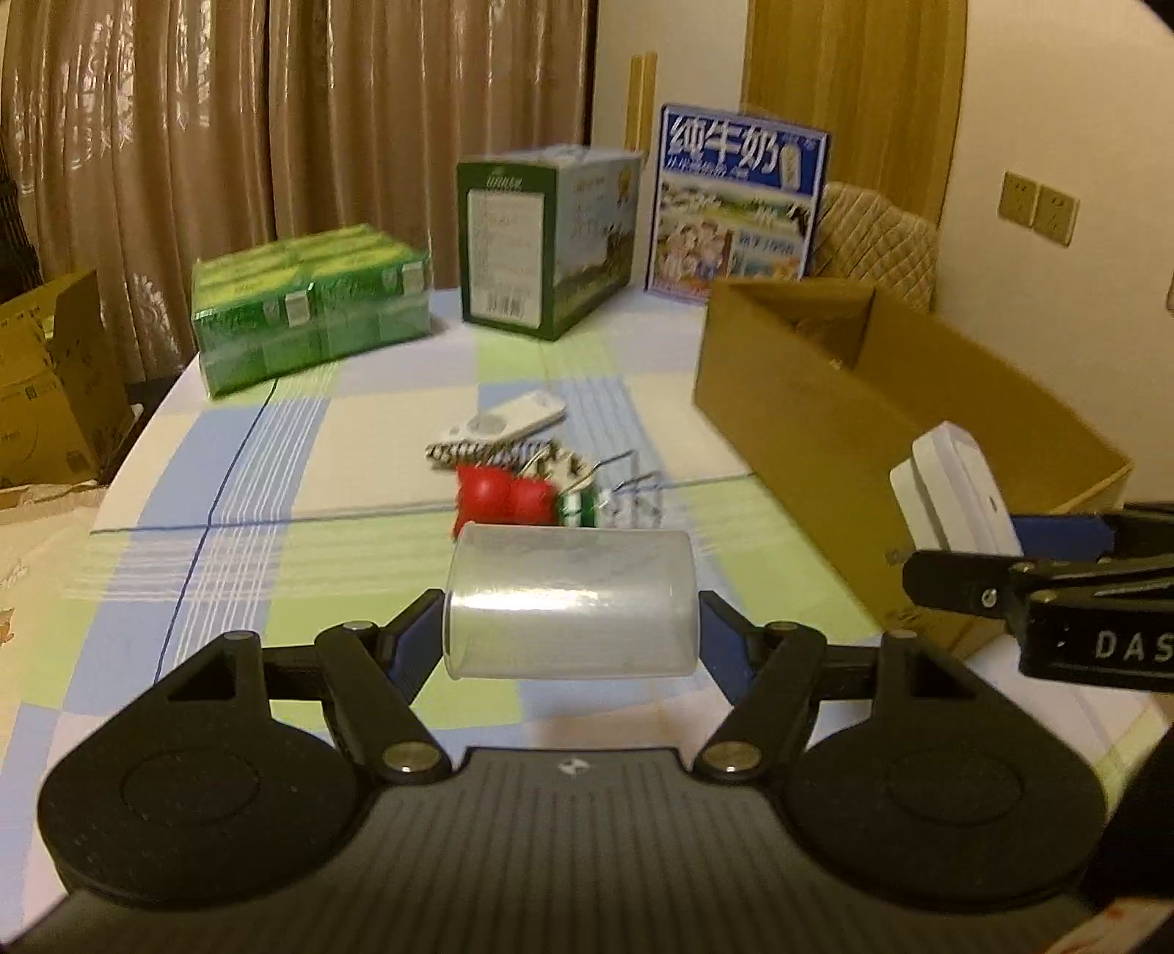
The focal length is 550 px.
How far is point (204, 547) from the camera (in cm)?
33.1
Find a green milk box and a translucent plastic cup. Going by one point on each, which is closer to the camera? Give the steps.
Green milk box: pixel (544, 220), depth ≈ 52.6 cm
Translucent plastic cup: pixel (540, 601), depth ≈ 13.9 cm
Comparison: 13.9 < 52.6
Closer to the camera: translucent plastic cup
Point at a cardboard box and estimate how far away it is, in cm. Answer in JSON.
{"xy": [821, 379], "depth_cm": 32.6}
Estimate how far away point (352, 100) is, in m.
1.12
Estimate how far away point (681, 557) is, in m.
0.15
